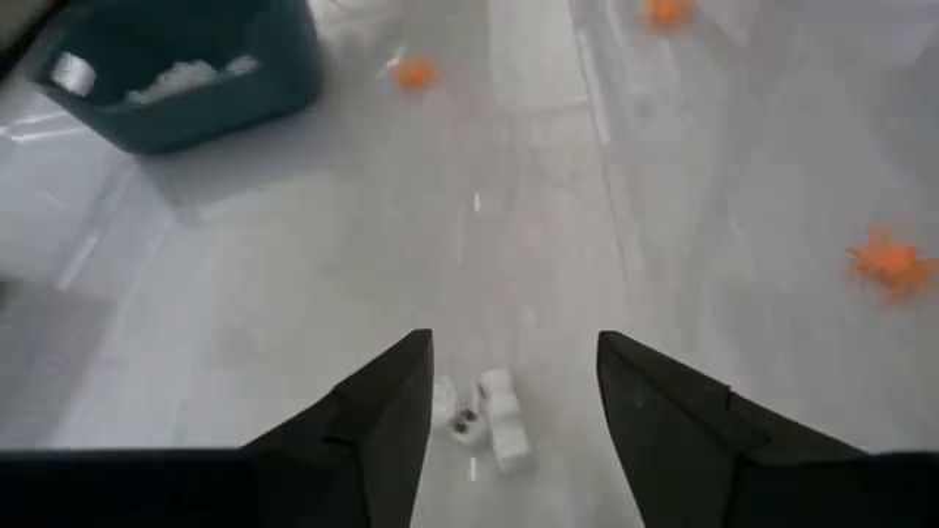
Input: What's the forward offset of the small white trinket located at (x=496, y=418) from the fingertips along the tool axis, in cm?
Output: 3.3 cm
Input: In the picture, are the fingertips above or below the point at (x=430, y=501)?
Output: above
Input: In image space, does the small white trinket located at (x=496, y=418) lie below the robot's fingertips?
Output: yes
